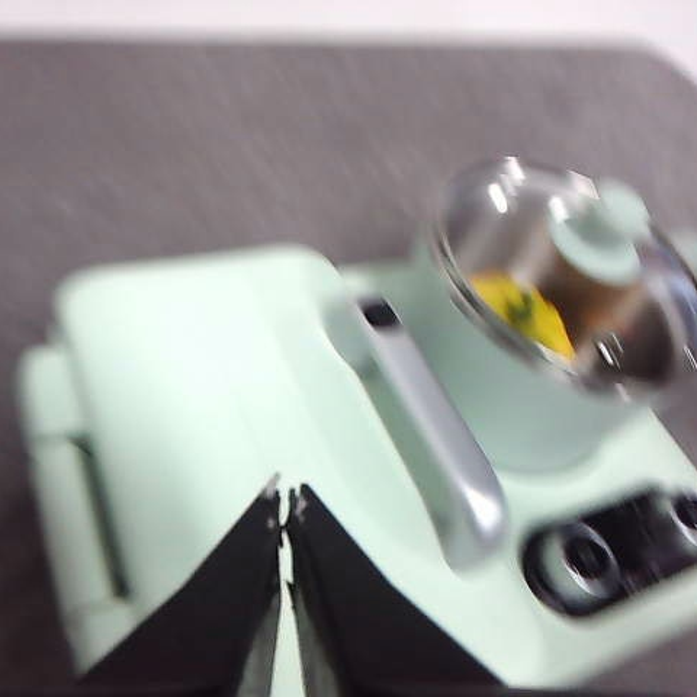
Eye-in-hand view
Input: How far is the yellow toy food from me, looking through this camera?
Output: Around 38.3 centimetres.
